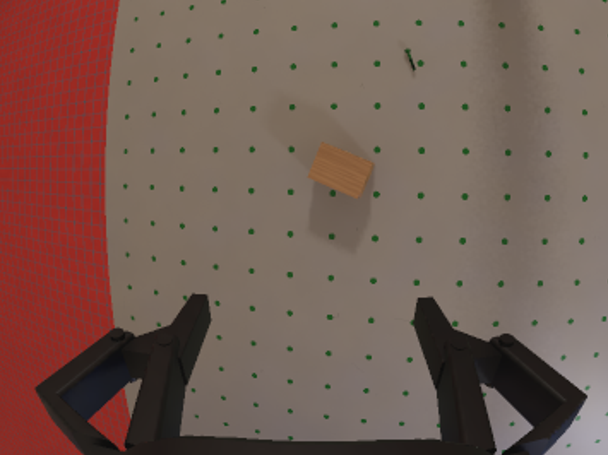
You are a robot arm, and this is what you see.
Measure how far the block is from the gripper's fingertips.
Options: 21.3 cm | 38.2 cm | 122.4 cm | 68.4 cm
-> 21.3 cm
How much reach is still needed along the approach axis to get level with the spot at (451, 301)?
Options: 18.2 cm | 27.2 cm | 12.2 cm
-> 18.2 cm
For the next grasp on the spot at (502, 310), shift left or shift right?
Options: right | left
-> right
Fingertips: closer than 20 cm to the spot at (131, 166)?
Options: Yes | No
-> No
